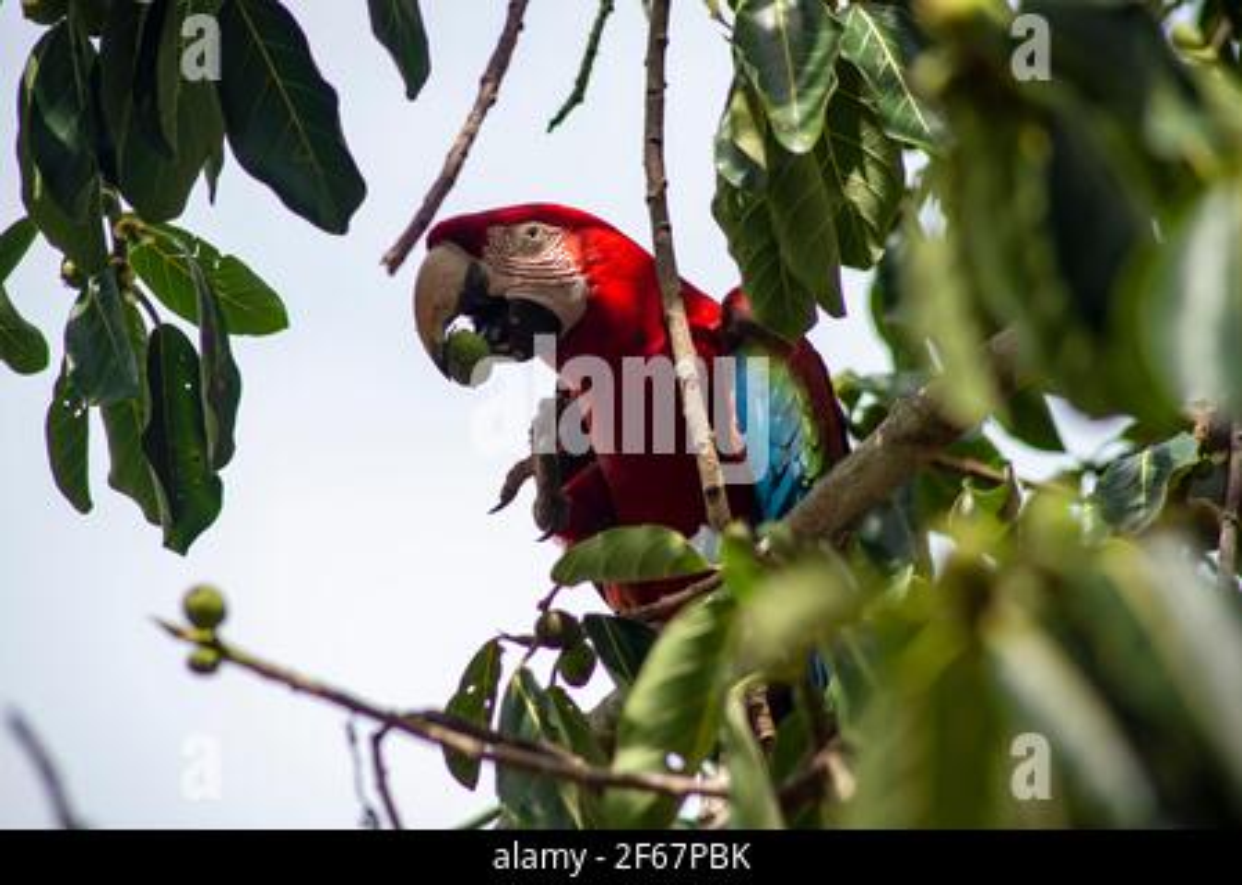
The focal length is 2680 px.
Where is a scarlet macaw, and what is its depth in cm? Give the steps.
Location: (615, 327)
Edges: (443, 222), (798, 499)
Apparent span = sqrt((798 - 443)**2 + (499 - 222)**2) = 450 px
Physical span ~ 28.0 cm
Distance from the camera = focal length * physical span / apparent span = 2680 * 28.0 / 450 = 166.8 cm
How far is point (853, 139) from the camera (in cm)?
128.7
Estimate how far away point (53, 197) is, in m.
1.237
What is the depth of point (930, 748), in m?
0.820
